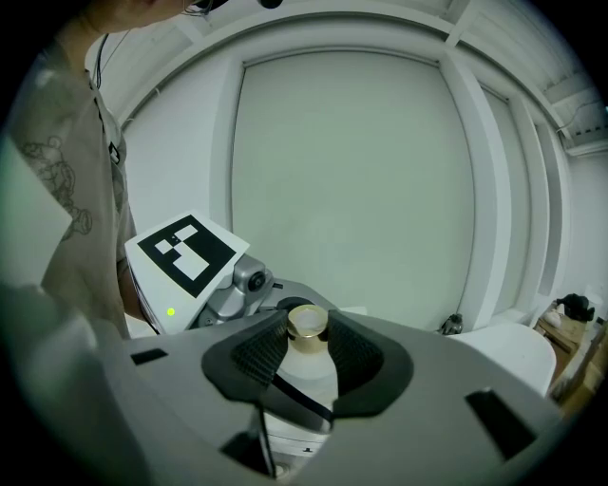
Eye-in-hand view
Quick one: depth of point (360, 120)?
1) 61.4 cm 2) 40.5 cm
Answer: 1
I need to know if point (299, 267) is closer than 110 cm to the camera.
1) Yes 2) No
Answer: 1
Tell me the distance from the viewpoint to point (354, 183).
1) 125.3 cm 2) 67.2 cm
Answer: 2
Please determine how far apart point (354, 183) and point (294, 211) are.
1) 33.5 cm 2) 18.0 cm 3) 62.3 cm
Answer: 1
Depth estimate for point (376, 171), please.
1) 40.9 cm 2) 64.8 cm
Answer: 2
How far off is point (299, 267) from point (244, 158)?
1) 42.3 cm 2) 70.5 cm
Answer: 2
In this picture, how far from the camera is point (244, 158)?
1) 72.6 cm 2) 373.8 cm 3) 216.4 cm 4) 125.3 cm
Answer: 1
What's the depth to point (363, 154)?
1) 11.3 cm 2) 36.1 cm 3) 64.3 cm 4) 20.2 cm
Answer: 3
